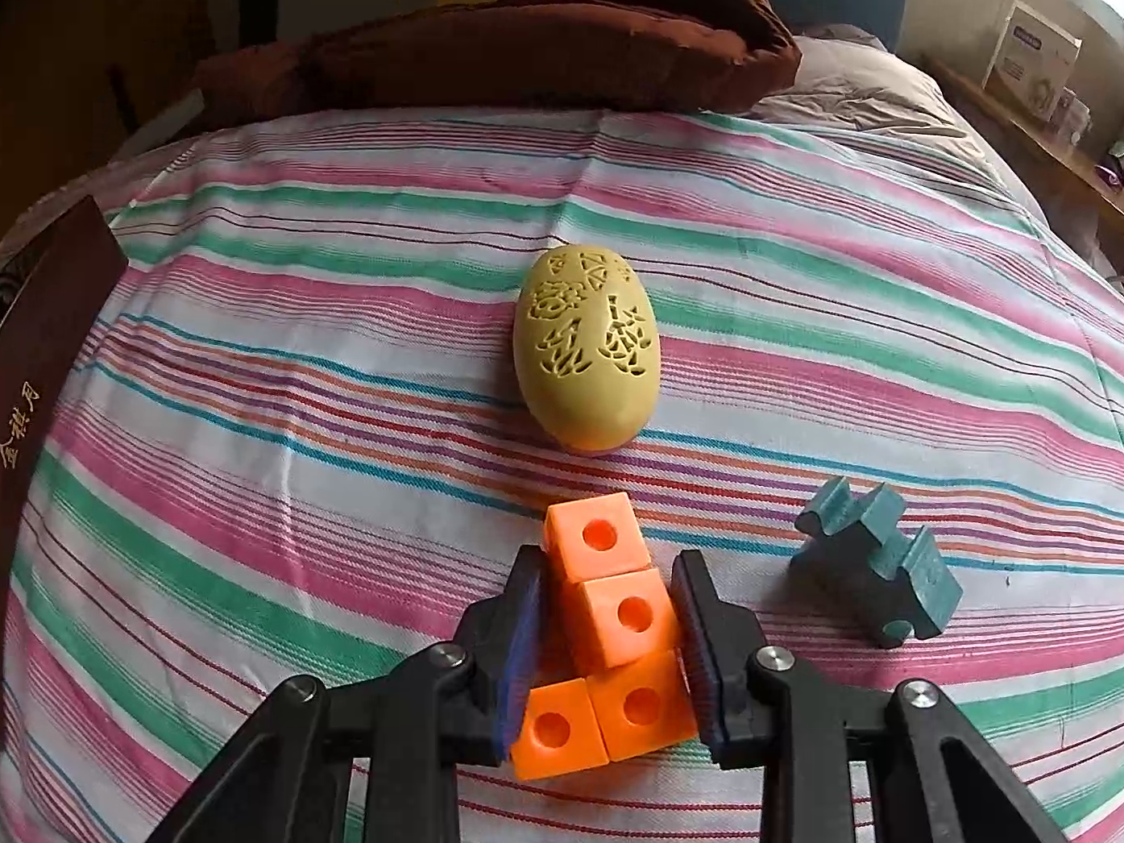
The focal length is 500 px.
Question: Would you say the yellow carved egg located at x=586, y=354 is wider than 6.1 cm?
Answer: No.

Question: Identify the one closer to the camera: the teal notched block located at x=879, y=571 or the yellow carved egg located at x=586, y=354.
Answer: The teal notched block.

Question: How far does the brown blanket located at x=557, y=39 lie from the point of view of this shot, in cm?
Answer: Approx. 21.7 cm.

